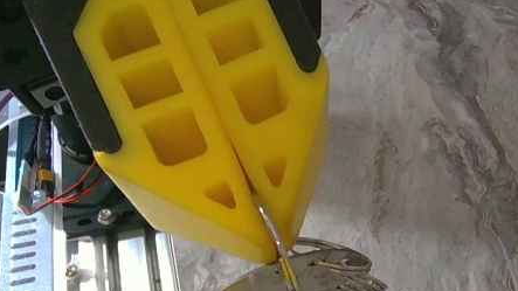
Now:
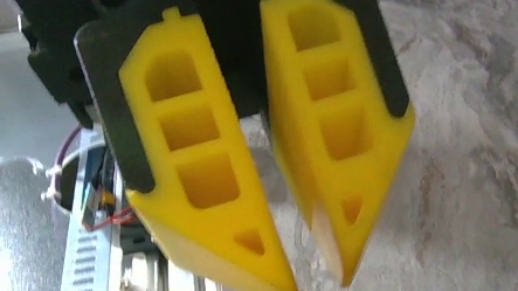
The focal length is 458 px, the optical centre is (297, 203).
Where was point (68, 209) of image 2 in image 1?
[0, 189]
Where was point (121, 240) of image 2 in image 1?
[63, 222]
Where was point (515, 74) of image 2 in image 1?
[464, 45]
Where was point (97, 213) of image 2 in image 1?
[35, 192]
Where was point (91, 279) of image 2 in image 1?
[33, 266]
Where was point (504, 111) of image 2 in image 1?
[455, 84]
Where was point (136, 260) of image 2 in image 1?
[82, 243]
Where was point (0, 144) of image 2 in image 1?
out of view
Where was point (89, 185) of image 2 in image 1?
[23, 161]
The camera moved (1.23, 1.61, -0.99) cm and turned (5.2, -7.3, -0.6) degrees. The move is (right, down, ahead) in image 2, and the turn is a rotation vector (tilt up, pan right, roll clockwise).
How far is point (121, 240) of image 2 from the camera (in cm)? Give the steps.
In image 1: (63, 222)
Lens distortion: small
With the camera's turn undone = (63, 222) rotated by (-5.2, 7.3, 0.6) degrees = (131, 260)
Disparity in y = 260 - 240 = 20 px
Pixels from centre = 260 - 203 = 57 px
Depth = (focal length * move down - pixels from centre * move ahead) / disparity = (458 * 1.61 - 57 * (-0.99)) / 20 = (737.38 - (-56.43)) / 20 = 793.81 / 20 = 39.7 cm
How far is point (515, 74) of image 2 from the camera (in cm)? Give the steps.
In image 1: (464, 45)
Lens distortion: small
With the camera's turn undone = (464, 45) rotated by (-5.2, 7.3, 0.6) degrees = (530, 85)
Disparity in x = 530 - 515 = 15 px
Pixels from centre = 530 - 297 = 233 px
Depth = (focal length * move right - pixels from centre * move ahead) / disparity = (458 * 1.23 - 233 * (-0.99)) / 15 = (563.34 - (-230.67)) / 15 = 794.01 / 15 = 52.9 cm
